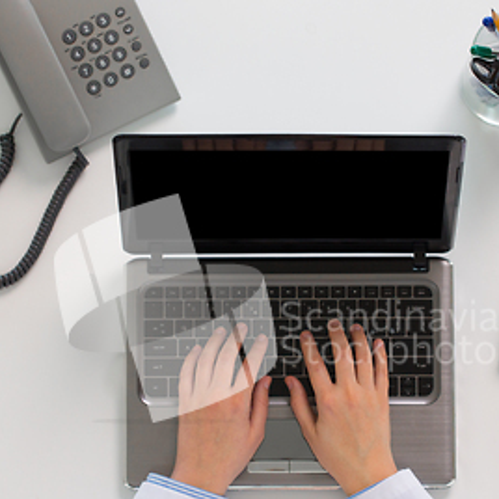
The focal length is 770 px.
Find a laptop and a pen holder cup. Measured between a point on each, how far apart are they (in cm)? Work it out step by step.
Laptop: at (304, 272), depth ≈ 74.6 cm
Pen holder cup: at (494, 101), depth ≈ 75.3 cm
Offset across the image ≈ 25.1 cm
Depth offset = 75.3 − 74.6 = 0.7 cm
Total distance = √(offset across the image² + depth offset²) = √(25.1² + 0.7²) = 25.1 cm
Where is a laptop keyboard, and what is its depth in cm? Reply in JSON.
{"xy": [289, 321], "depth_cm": 74.0}
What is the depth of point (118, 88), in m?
0.765
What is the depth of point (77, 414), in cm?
74.9
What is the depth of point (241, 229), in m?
0.724
